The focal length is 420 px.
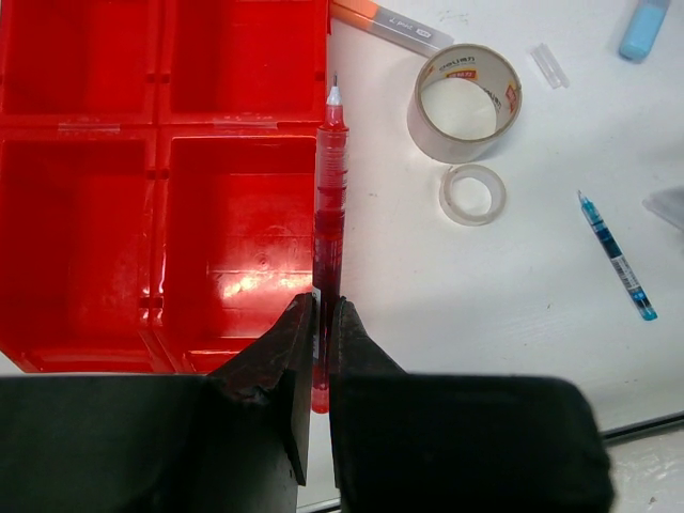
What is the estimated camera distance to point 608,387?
1.136 ft

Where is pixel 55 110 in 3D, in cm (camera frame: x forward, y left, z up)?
(34.0, 23.5, 12.3)

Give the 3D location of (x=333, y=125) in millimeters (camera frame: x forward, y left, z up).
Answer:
(114, 2, 37)

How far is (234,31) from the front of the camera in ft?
1.24

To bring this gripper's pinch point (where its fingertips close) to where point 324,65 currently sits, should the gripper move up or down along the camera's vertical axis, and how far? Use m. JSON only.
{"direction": "up", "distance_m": 0.154}

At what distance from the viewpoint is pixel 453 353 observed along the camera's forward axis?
35.1 centimetres

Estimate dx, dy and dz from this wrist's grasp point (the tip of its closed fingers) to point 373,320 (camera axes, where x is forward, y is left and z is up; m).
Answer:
(0.205, -0.033, -0.034)

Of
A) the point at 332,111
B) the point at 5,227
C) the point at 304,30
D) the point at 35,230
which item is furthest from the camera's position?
the point at 304,30

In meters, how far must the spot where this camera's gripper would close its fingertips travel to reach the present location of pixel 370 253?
0.21

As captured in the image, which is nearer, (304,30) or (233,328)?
(233,328)

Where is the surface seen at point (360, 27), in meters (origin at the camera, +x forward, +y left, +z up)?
(0.376, -0.017, 0.211)

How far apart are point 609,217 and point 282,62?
318 millimetres

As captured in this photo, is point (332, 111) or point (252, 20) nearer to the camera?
point (332, 111)

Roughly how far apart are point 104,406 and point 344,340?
0.07m

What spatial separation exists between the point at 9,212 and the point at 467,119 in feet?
1.21

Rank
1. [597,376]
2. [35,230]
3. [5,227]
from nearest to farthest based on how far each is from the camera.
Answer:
1. [5,227]
2. [35,230]
3. [597,376]

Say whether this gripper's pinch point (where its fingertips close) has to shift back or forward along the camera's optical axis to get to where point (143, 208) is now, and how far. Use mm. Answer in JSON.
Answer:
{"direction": "forward", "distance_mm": 140}

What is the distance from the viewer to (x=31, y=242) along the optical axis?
0.32 m

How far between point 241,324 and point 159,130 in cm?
16.2

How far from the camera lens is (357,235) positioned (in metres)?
0.36

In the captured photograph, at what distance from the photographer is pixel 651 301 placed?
35.3 centimetres

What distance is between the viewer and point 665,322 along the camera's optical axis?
351 millimetres

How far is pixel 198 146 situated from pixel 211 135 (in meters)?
0.02

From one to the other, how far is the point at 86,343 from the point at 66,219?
4.24 inches

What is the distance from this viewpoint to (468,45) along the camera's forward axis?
1.081 ft

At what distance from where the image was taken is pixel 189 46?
0.32 metres
